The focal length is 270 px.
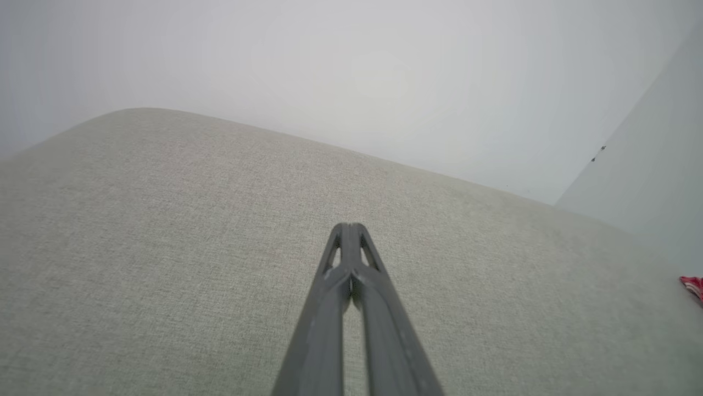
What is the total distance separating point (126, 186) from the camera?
26.9 cm

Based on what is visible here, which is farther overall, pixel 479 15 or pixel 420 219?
pixel 479 15

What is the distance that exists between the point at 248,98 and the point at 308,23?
0.198 meters

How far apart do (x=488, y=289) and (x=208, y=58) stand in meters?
0.620

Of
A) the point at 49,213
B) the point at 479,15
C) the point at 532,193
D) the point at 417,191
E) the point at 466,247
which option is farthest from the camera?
the point at 532,193

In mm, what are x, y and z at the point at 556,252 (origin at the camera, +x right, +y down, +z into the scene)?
(274, 84, 356)

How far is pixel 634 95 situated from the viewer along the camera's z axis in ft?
2.032

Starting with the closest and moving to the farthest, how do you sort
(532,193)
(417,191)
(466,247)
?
(466,247), (417,191), (532,193)

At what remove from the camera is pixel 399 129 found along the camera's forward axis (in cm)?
64.2

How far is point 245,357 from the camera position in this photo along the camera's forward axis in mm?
175

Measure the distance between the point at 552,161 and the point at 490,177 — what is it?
0.164 m

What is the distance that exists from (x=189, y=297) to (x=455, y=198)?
35.3 centimetres

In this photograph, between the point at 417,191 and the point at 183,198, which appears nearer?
the point at 183,198

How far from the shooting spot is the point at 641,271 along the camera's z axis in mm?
389

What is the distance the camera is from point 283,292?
0.702 ft

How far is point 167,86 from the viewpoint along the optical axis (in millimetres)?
564

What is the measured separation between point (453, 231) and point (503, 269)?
0.219ft

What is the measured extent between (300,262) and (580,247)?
1.346 ft

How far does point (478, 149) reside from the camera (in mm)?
680

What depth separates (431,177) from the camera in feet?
1.515

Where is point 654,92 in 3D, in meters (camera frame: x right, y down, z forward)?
(0.730, -0.233, 0.613)

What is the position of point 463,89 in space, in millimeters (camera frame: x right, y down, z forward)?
(250, -219, 598)

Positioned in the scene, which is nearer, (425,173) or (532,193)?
(425,173)
